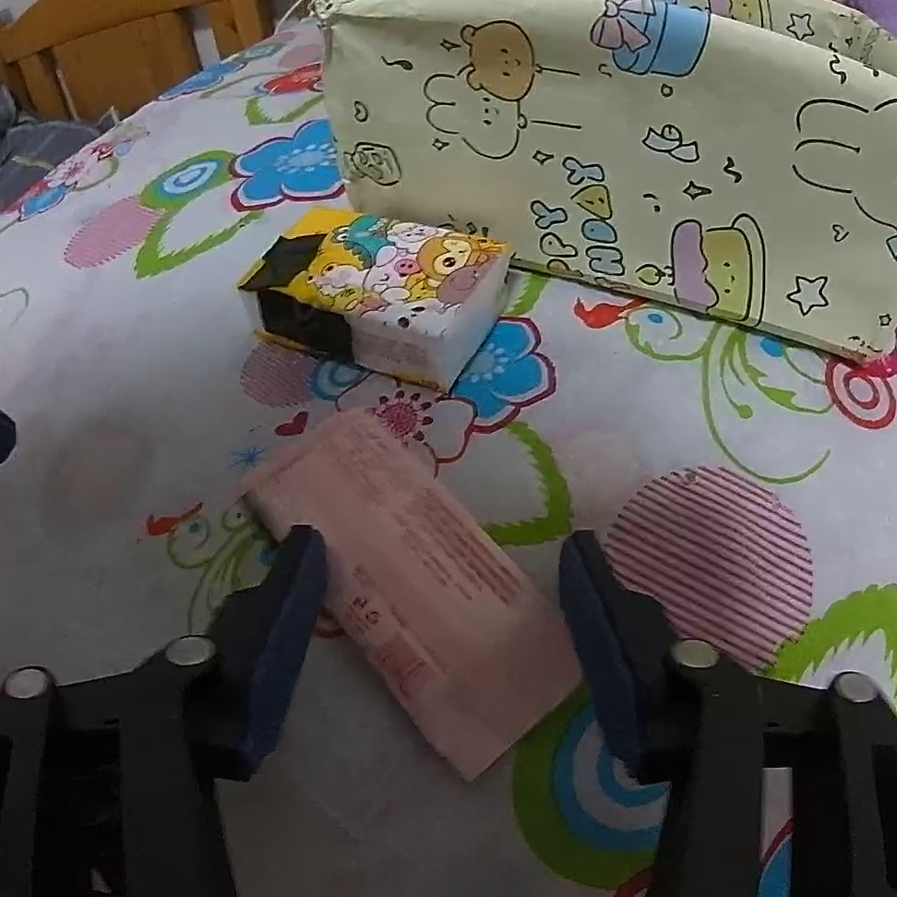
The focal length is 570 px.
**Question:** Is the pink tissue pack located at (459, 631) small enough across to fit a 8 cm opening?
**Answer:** Yes.

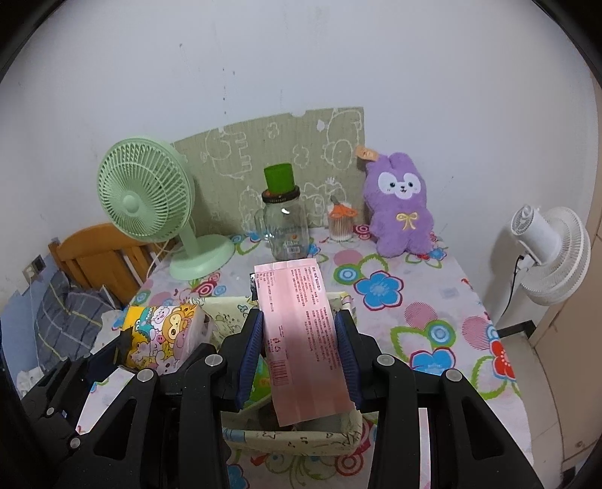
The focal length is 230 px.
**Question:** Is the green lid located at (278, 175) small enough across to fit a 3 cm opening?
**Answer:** No.

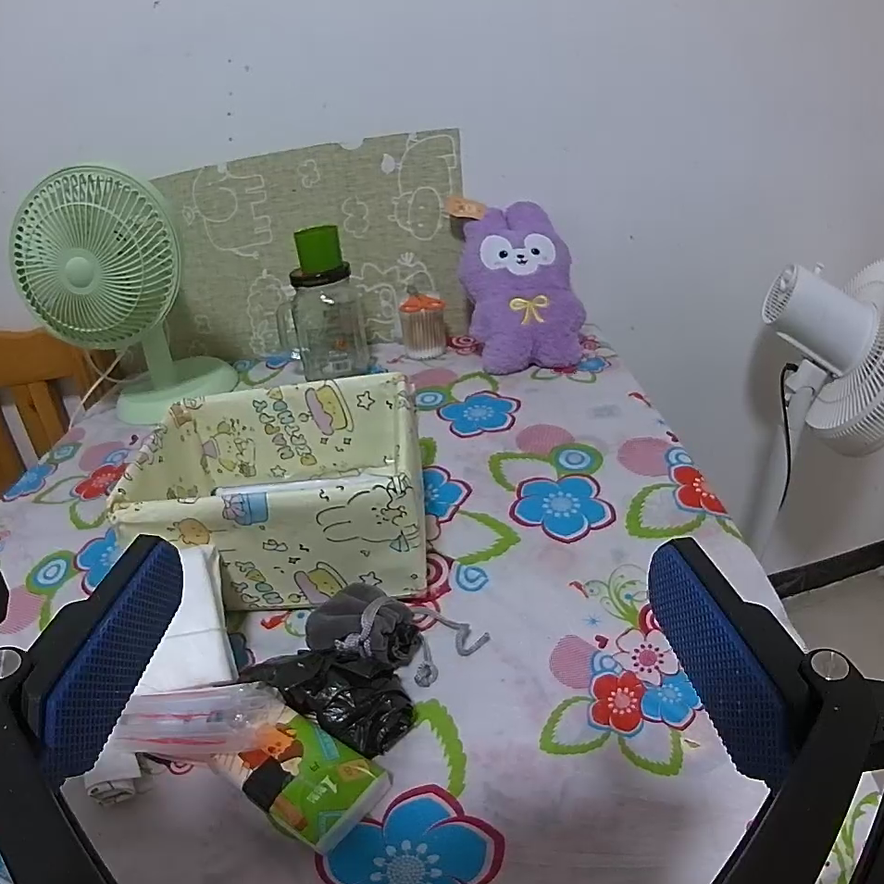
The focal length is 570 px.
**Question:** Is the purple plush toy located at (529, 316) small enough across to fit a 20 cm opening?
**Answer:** Yes.

